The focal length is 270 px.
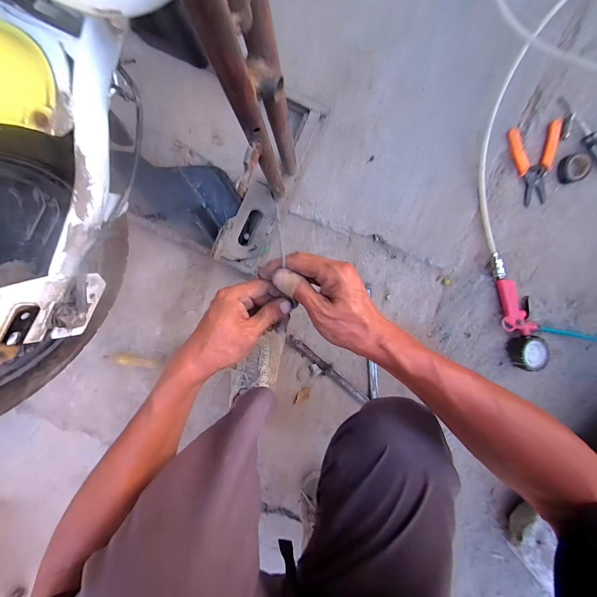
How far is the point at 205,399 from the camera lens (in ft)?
1.93

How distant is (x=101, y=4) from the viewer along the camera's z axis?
0.633 feet

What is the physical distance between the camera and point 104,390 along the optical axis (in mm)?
605

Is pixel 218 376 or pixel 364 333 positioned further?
pixel 218 376

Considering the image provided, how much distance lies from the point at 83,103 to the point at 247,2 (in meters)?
0.17

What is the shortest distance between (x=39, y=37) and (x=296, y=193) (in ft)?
1.27

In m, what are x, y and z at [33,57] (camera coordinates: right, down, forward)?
(-0.210, -0.191, 0.212)

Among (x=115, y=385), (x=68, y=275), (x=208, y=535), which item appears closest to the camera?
(x=208, y=535)

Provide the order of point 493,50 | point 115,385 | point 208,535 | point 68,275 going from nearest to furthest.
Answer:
point 208,535, point 68,275, point 493,50, point 115,385

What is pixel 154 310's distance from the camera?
580 millimetres

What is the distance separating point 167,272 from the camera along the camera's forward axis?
0.57m

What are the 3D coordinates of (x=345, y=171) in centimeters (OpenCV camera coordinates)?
(9.5, -25.6, 54.1)

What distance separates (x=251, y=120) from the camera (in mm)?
262

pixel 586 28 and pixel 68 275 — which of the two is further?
pixel 586 28

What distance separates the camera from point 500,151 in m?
0.52

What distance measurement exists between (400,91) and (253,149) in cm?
41.4

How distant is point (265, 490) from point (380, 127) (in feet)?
2.71

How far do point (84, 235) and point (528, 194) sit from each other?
0.75 meters

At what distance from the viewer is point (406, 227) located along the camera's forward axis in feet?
1.81

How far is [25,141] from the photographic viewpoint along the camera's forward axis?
26.0 centimetres

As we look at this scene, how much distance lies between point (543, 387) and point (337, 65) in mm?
809

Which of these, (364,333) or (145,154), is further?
(145,154)

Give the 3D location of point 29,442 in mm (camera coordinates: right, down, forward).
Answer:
(-594, 318, 590)
